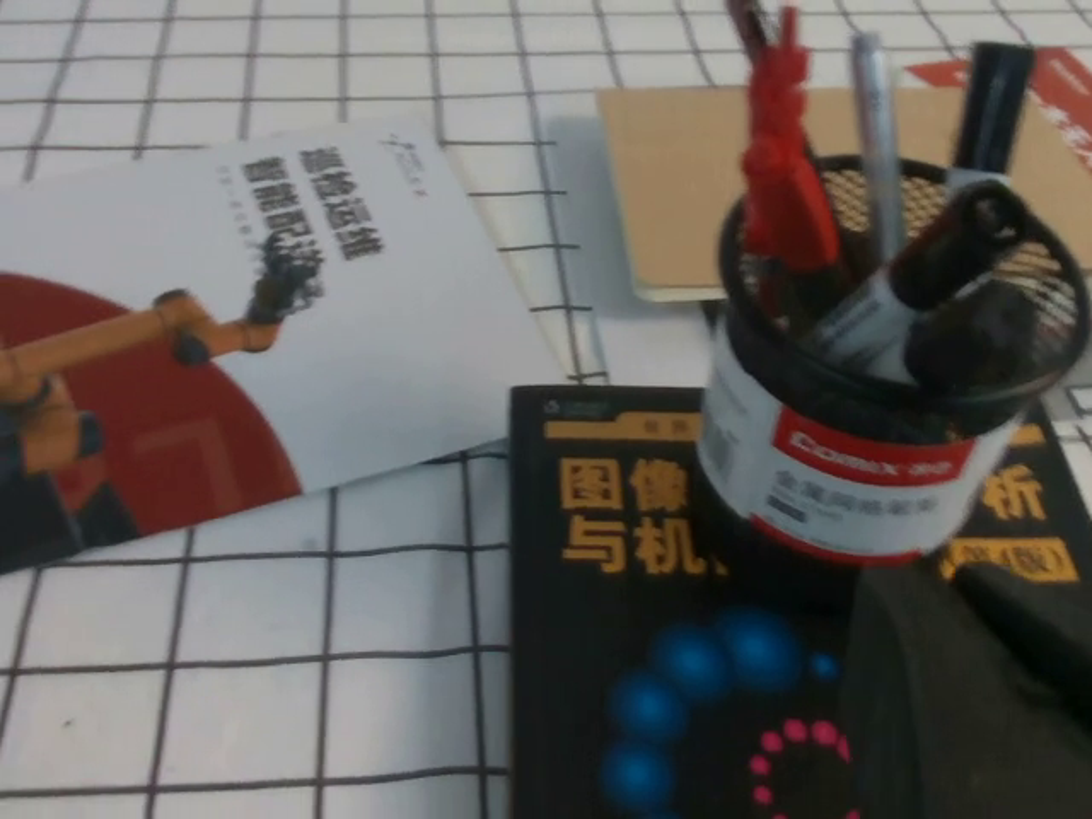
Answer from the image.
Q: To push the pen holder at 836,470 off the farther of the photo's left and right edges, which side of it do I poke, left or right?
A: right
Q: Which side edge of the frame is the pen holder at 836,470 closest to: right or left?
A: right
